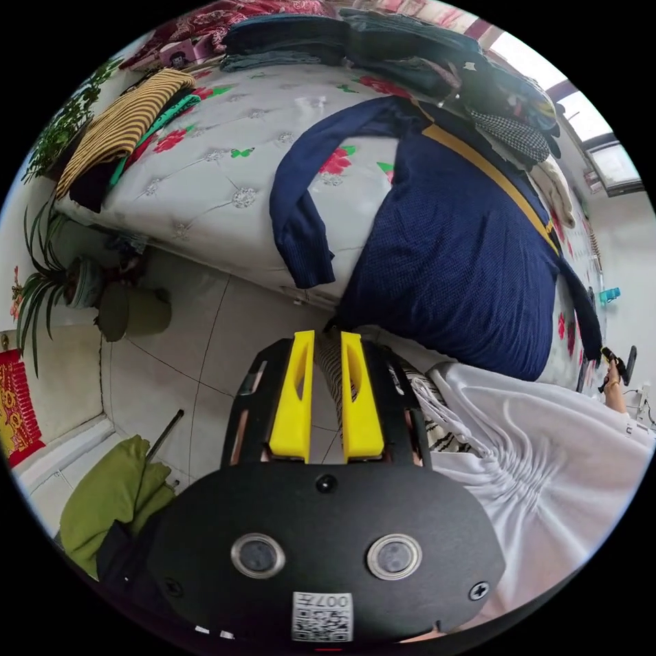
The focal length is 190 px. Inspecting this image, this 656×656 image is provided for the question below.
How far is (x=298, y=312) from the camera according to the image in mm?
1067

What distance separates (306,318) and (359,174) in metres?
0.87

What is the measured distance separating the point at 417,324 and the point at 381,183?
0.23 metres

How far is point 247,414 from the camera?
2.72 inches

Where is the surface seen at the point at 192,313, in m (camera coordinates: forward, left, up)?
(0.980, 0.801, 0.092)

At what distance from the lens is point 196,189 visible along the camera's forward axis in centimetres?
20.8

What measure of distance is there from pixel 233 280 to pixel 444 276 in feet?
3.51

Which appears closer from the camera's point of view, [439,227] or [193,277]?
[439,227]

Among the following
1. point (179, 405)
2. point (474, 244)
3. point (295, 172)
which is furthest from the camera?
point (179, 405)

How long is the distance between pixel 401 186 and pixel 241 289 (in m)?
0.99

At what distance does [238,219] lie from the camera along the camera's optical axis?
0.22 metres

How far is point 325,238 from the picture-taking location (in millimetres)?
225

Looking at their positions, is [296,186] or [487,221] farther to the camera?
[487,221]

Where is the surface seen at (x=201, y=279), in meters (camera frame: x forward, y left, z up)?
(0.987, 0.751, 0.290)

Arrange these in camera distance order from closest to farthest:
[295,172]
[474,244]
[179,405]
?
[295,172] → [474,244] → [179,405]

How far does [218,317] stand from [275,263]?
0.94 m

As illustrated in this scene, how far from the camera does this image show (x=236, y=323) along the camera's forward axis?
1025 mm

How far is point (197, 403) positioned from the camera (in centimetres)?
98.5

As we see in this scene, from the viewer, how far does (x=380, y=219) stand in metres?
0.24

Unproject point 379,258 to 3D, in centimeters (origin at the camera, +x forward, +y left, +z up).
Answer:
(23.8, -6.7, 9.0)

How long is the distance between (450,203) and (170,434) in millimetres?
1756

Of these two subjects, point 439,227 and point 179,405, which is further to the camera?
point 179,405

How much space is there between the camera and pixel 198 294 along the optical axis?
985 mm
